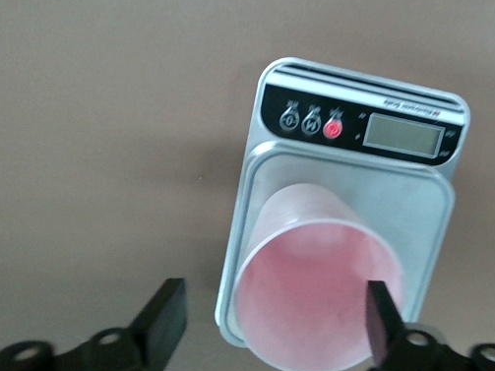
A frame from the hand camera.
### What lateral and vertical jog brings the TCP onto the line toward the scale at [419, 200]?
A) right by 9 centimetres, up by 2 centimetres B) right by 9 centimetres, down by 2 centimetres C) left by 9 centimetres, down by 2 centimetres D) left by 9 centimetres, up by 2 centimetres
A

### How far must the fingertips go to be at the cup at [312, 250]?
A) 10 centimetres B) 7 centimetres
A

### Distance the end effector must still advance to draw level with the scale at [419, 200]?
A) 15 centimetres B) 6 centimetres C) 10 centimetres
C

